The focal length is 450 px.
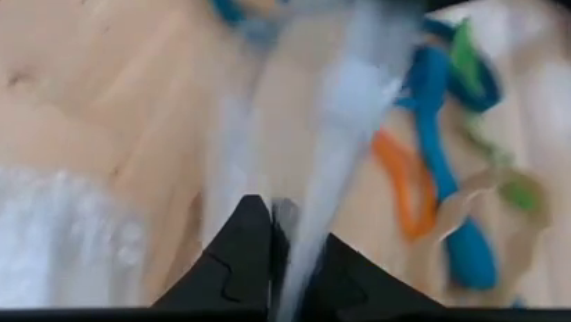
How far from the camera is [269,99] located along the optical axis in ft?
0.828

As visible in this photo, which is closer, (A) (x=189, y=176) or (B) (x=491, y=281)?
(A) (x=189, y=176)

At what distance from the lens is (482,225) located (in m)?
0.302

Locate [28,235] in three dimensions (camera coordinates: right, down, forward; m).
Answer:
(-0.093, 0.027, 0.153)

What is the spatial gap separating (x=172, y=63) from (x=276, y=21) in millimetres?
84

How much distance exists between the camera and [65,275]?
0.155 m

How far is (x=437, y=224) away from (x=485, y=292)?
4.3cm

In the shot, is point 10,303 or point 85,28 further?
point 85,28

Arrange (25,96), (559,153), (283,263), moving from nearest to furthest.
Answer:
(283,263) → (25,96) → (559,153)

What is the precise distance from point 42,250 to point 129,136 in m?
0.062

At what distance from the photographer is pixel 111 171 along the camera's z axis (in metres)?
0.183

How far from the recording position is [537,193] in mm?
331

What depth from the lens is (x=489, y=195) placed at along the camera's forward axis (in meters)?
0.320

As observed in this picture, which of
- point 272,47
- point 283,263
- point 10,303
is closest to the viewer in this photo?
point 283,263

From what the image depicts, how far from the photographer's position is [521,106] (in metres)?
0.411

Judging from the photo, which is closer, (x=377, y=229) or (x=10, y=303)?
(x=10, y=303)

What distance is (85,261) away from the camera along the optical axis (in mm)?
161

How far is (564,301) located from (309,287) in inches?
11.98

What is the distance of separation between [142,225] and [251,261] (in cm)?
12.1

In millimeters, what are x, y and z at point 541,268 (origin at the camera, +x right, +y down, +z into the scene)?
(163, 69, 314)

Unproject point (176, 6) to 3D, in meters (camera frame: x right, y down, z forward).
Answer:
(-0.062, -0.088, 0.246)

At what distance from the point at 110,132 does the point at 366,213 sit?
142 millimetres

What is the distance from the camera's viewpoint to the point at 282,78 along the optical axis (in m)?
0.266
